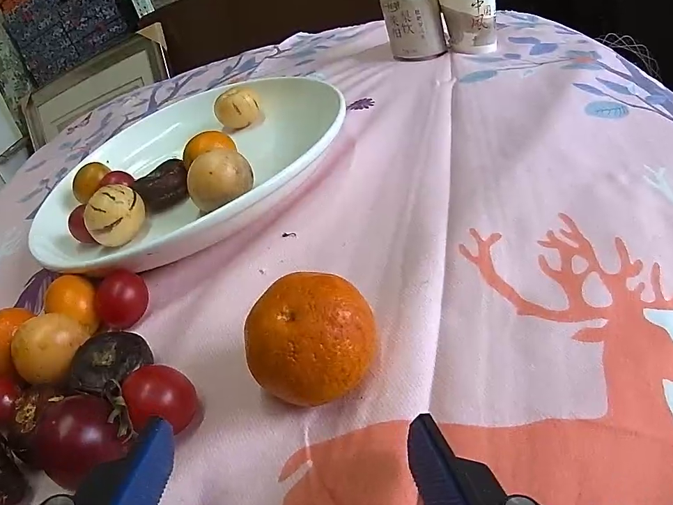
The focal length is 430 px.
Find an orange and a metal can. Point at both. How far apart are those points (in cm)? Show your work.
Orange: at (311, 329), depth ≈ 13.5 cm
Metal can: at (412, 11), depth ≈ 36.2 cm
Offset in the image plane ≈ 34.7 cm
Depth offset = 36.2 − 13.5 = 22.7 cm
Straight-line distance = √(offset in the image plane² + depth offset²) = √(34.7² + 22.7²) = 41.5 cm
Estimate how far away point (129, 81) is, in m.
1.173
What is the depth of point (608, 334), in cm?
13.2
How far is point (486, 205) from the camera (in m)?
0.198
